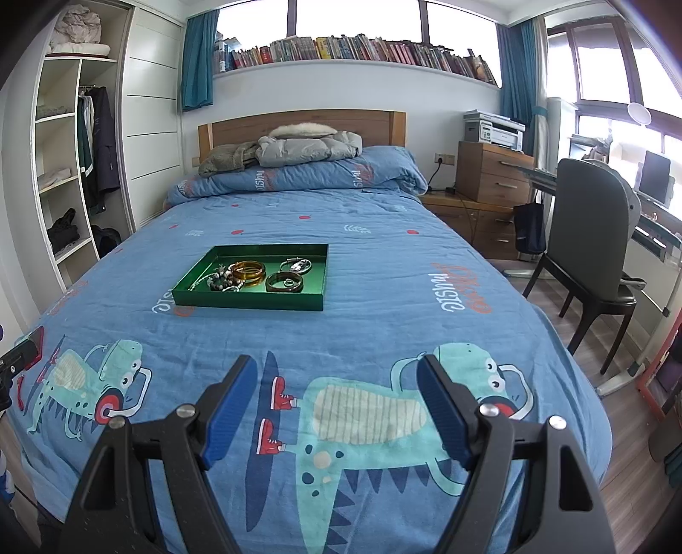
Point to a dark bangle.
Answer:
(284, 281)

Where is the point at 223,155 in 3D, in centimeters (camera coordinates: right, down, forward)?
(-67.9, -78.0, 131.1)

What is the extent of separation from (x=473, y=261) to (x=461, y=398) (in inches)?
25.99

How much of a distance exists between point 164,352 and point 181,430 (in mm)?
377

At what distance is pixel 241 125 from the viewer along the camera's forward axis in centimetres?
159.0

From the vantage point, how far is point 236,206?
3.746 ft

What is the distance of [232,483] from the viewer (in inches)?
7.82

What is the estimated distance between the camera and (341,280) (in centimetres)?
53.7

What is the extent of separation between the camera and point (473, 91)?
4.710 ft

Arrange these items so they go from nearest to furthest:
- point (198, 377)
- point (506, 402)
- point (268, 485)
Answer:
point (268, 485)
point (506, 402)
point (198, 377)

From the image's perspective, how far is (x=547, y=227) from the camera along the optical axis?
55.37 inches

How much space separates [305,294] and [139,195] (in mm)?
1648

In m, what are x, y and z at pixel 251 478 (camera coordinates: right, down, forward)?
(-0.089, 0.199, 0.207)

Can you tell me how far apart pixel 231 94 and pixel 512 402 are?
2.296 m

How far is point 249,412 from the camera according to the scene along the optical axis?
10.96 inches

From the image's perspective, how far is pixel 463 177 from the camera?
1693mm

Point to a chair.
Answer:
(593, 251)

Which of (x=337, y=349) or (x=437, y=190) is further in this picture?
(x=437, y=190)

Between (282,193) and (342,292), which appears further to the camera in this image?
(282,193)
